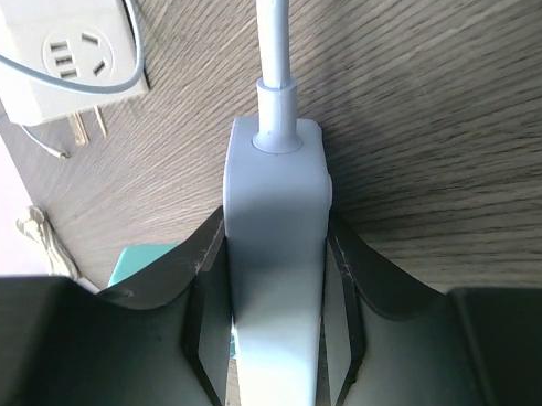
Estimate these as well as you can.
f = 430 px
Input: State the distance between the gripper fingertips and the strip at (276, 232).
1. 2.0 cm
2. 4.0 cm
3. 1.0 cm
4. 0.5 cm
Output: 2.
